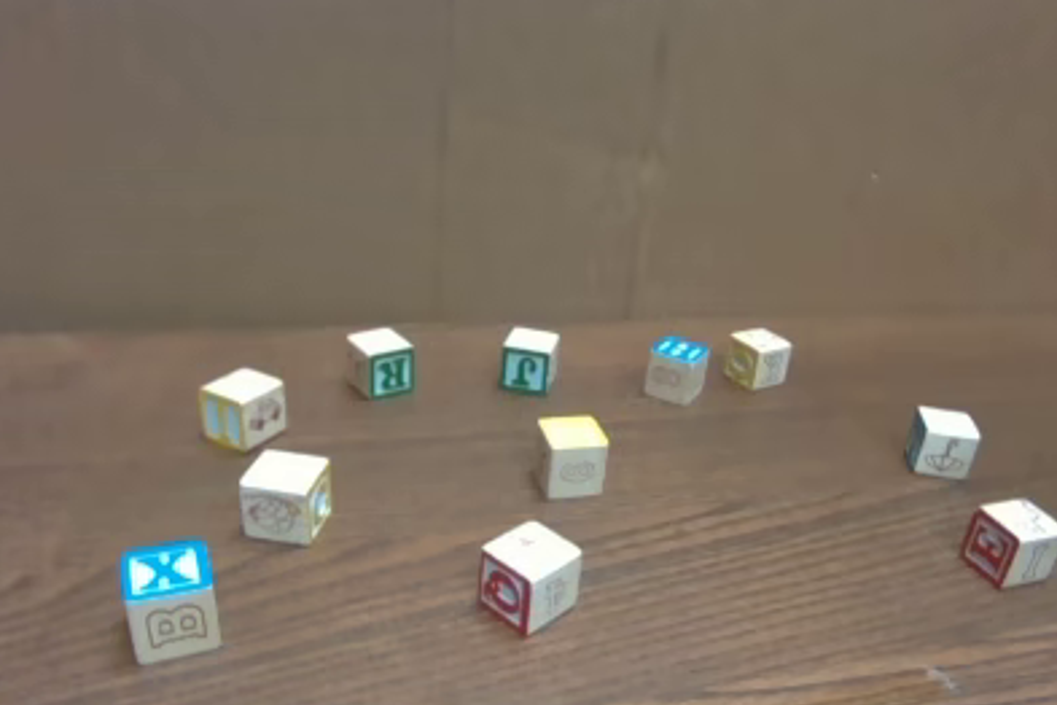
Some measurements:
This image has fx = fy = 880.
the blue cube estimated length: 42 mm
